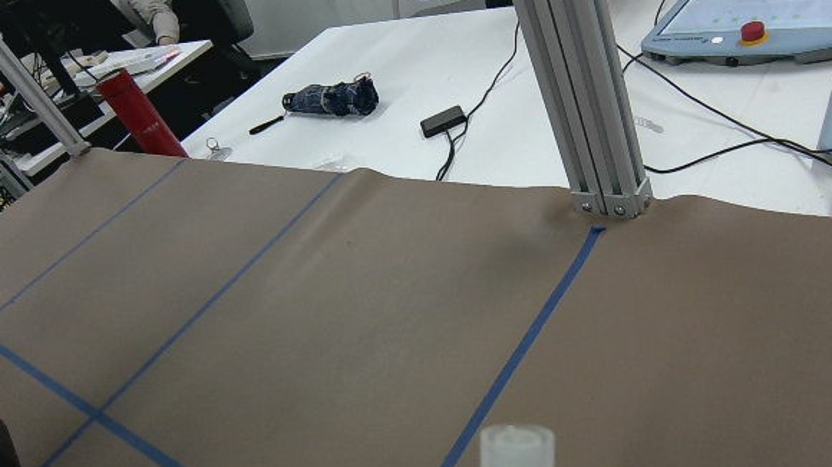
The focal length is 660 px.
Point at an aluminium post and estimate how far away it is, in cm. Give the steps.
Pixel: (574, 66)
Edge pixels: (535, 78), (617, 55)
Span in pixels = sqrt((617 - 535)**2 + (78 - 55)**2) = 85 px
Actual span ~ 6.6 cm
Distance from the camera = focal length * actual span / span in pixels = 660 * 6.6 / 85 = 51.2 cm
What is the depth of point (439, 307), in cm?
60.1
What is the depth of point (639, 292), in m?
0.526
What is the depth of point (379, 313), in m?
0.628
